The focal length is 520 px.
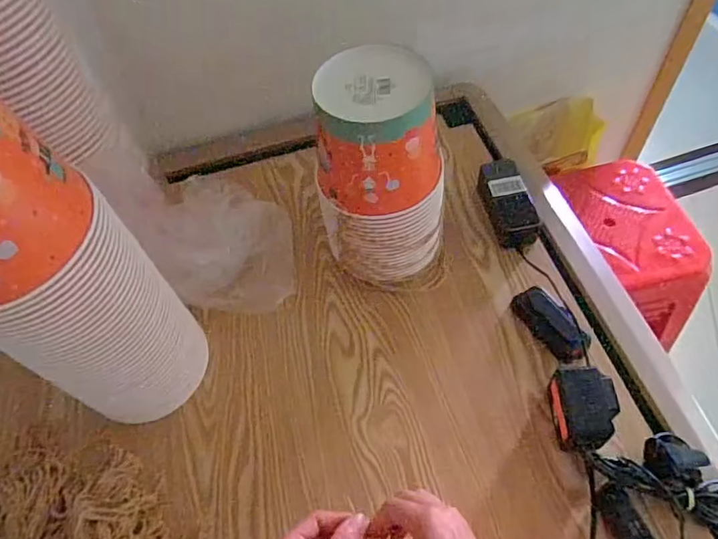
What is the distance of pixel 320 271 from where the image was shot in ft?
2.457

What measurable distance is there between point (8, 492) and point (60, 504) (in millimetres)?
69

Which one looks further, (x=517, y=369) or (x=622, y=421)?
(x=517, y=369)

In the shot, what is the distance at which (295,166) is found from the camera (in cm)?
89.7

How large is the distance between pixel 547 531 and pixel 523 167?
0.532m

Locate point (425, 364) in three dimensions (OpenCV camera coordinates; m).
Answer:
(0.085, 0.120, 0.667)

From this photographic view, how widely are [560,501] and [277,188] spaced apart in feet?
1.929

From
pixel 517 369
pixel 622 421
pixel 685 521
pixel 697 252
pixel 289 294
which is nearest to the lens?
pixel 685 521

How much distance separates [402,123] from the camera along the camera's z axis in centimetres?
53.6

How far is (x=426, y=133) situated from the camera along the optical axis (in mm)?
571

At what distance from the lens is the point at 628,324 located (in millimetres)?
675

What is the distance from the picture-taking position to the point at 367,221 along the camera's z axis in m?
0.627

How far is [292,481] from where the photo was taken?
1.982ft

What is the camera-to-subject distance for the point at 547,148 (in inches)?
46.81

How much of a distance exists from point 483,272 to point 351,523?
408mm

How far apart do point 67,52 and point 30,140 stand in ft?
0.757

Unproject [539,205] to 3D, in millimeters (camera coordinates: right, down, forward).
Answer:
(278, -98, 805)

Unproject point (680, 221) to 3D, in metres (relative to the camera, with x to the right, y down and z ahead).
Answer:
(0.572, -0.085, 0.934)

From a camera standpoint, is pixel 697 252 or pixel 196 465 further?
pixel 697 252

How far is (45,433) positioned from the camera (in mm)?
649

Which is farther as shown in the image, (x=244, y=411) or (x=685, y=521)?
(x=244, y=411)

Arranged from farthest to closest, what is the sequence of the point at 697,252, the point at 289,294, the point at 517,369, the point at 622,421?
the point at 697,252 → the point at 289,294 → the point at 517,369 → the point at 622,421

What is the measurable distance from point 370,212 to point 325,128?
10.9 cm
